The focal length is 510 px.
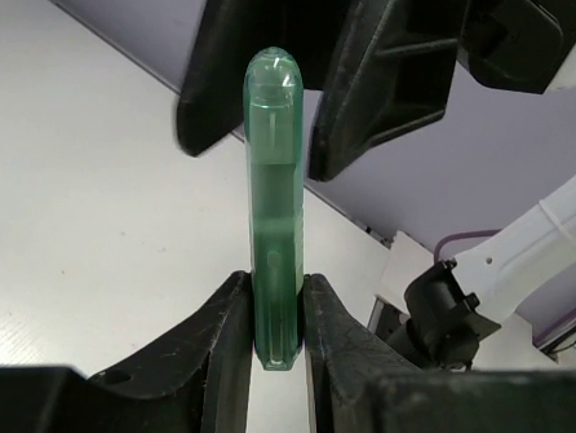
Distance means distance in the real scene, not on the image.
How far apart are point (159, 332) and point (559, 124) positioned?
57.5 cm

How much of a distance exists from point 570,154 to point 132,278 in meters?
0.589

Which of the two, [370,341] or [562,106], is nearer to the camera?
[370,341]

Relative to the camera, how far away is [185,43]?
0.794 meters

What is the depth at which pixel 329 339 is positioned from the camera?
9.2cm

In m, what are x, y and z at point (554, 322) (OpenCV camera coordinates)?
(0.425, 0.169, 0.787)

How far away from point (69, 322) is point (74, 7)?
2.030 ft

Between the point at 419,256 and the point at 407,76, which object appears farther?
the point at 419,256

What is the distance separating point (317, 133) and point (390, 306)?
575 mm

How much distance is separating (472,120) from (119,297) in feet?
1.714

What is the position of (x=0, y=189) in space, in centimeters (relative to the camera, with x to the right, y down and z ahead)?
(-26.7, -2.5, 47.2)

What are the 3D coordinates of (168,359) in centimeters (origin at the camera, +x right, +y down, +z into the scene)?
(-2.0, 2.4, 8.3)

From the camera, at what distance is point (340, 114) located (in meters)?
0.109

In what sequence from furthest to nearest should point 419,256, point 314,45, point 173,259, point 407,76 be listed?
point 419,256 > point 173,259 > point 314,45 > point 407,76

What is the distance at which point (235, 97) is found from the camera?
0.130 metres

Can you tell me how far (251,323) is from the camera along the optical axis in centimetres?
10.1

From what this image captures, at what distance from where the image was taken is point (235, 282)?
131 millimetres

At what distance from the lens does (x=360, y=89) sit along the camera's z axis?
0.114 m

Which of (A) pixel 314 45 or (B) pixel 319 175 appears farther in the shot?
(A) pixel 314 45

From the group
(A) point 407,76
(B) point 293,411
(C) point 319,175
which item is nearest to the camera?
(B) point 293,411

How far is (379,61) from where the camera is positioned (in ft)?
0.400

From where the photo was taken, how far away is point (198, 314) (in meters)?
0.106

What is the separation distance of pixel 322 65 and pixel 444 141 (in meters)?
0.591
